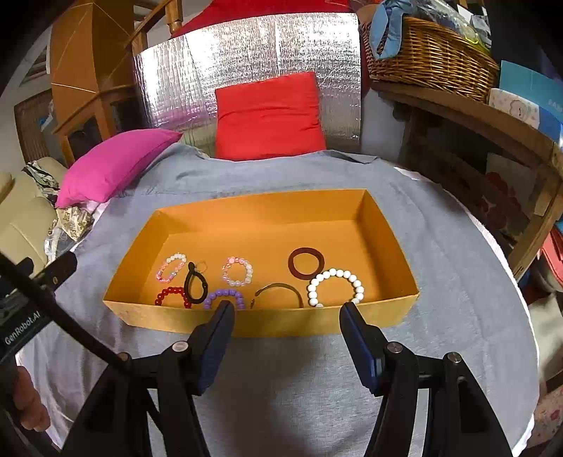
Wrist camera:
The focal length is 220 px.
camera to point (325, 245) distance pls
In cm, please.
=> Roughly 31.7 cm from the viewpoint.
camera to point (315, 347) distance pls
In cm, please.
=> Roughly 20.9 cm from the viewpoint.
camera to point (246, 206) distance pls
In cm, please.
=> Roughly 33.7 cm from the viewpoint.
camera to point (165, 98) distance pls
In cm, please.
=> Roughly 69.9 cm from the viewpoint.
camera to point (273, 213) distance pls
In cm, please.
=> Roughly 34.6 cm from the viewpoint.
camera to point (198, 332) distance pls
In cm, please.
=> Roughly 8.4 cm from the viewpoint.
